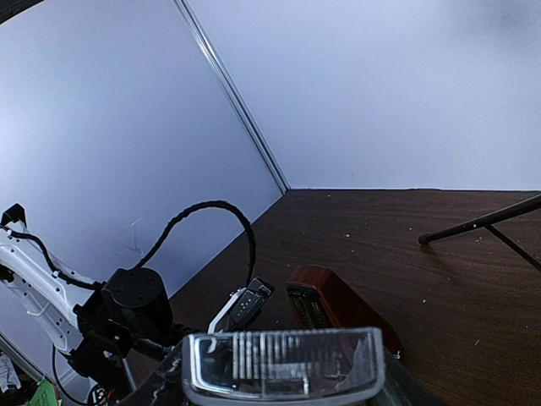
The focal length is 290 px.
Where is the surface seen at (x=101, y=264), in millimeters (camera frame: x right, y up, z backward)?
(-463, -169, -659)

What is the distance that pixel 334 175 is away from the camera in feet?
2.624

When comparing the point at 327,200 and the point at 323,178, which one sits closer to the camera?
the point at 327,200

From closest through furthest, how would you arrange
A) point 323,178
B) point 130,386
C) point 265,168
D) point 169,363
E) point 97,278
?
point 169,363 < point 130,386 < point 97,278 < point 323,178 < point 265,168

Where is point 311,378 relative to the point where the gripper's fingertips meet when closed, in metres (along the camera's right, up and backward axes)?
(0.006, 0.016, 0.038)

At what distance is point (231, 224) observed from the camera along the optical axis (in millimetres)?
903

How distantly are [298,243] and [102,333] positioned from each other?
0.475m

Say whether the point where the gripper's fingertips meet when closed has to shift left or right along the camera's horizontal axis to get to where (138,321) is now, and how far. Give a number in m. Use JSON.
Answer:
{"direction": "left", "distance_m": 0.140}

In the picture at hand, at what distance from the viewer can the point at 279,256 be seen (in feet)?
2.148

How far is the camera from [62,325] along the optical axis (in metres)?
0.398

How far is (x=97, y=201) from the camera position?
25.76 inches

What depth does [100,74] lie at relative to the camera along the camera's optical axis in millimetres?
632

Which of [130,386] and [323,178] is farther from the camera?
[323,178]

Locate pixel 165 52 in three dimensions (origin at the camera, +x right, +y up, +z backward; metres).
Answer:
(-0.328, 0.444, -0.742)

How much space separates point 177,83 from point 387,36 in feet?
1.952

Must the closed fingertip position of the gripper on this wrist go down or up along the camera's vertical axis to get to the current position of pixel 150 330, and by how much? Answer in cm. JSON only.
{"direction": "down", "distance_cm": 8.0}

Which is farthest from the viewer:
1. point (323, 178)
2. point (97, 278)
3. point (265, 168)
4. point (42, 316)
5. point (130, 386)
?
point (265, 168)

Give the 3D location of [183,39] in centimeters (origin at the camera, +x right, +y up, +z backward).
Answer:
(-28.4, 50.6, -77.3)

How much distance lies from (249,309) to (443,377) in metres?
0.247

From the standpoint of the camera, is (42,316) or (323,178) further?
(323,178)

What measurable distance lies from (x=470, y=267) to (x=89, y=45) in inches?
39.39

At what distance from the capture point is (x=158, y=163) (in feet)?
2.478

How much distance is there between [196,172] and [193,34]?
45.0 cm

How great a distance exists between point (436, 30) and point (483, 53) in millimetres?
92

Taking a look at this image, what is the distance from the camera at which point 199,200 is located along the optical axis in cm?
83.6

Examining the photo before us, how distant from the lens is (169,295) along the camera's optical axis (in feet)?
2.542

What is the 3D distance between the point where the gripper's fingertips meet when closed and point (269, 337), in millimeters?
42
